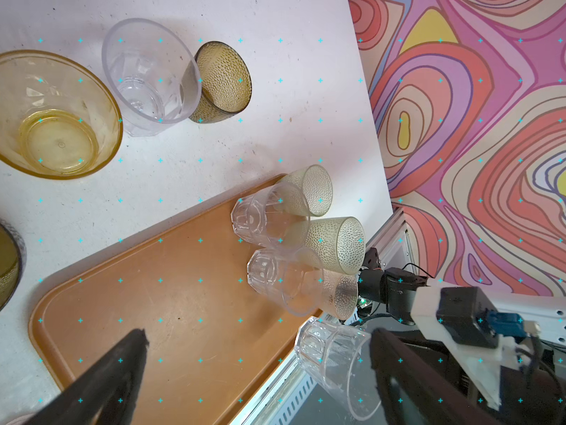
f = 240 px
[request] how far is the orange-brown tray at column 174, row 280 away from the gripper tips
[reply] 23.3 centimetres
